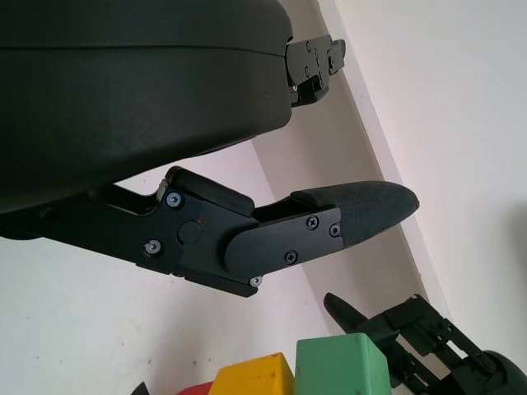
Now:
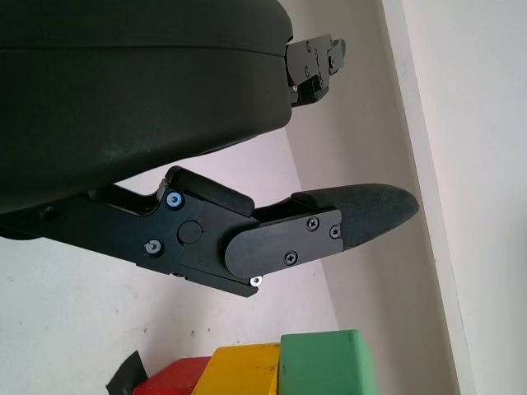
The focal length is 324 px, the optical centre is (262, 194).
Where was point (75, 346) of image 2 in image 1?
[87, 379]
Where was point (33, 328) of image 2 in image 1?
[49, 362]
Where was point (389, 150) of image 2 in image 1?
[360, 173]
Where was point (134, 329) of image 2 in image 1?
[139, 361]
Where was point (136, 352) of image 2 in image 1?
[142, 383]
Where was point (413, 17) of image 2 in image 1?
[362, 56]
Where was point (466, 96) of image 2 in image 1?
[419, 118]
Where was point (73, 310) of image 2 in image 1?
[83, 344]
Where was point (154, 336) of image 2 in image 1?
[158, 368]
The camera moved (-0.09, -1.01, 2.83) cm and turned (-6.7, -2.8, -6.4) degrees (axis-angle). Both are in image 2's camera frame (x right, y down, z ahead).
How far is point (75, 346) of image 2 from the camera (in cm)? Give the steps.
Same point in image 1: (87, 379)
Lens distortion: small
Without the rotation = (87, 379) rotated by (6.7, 2.8, 6.4) degrees = (100, 310)
Parallax in y = 310 - 346 = -36 px
Pixels from centre = 310 - 194 = 116 px
Depth = (focal length * move down - pixels from centre * move ahead) / parallax = (324 * (-1.01) - 116 * 2.83) / (-36) = (-327.24 - 328.28) / (-36) = -655.52 / (-36) = 18.2 cm
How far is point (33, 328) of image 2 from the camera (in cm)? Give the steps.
Same point in image 1: (49, 362)
Lens distortion: small
Without the rotation = (49, 362) rotated by (6.7, 2.8, 6.4) degrees = (66, 291)
Parallax in y = 291 - 328 = -37 px
Pixels from centre = 291 - 194 = 97 px
Depth = (focal length * move down - pixels from centre * move ahead) / parallax = (324 * (-1.01) - 97 * 2.83) / (-37) = (-327.24 - 274.51) / (-37) = -601.75 / (-37) = 16.3 cm
